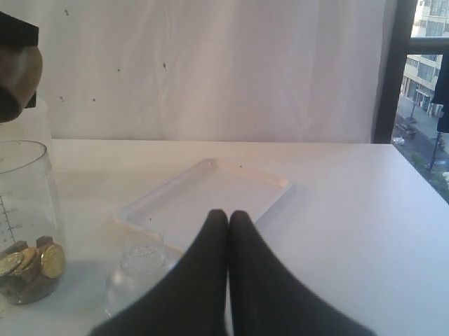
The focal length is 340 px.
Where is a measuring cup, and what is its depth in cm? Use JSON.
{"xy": [31, 225], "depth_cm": 33.5}
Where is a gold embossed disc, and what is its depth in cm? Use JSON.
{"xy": [52, 259], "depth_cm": 35.8}
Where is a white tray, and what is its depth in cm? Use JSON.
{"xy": [173, 210], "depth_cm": 50.9}
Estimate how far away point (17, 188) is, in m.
0.315
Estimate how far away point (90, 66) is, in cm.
71.9
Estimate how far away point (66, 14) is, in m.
0.680
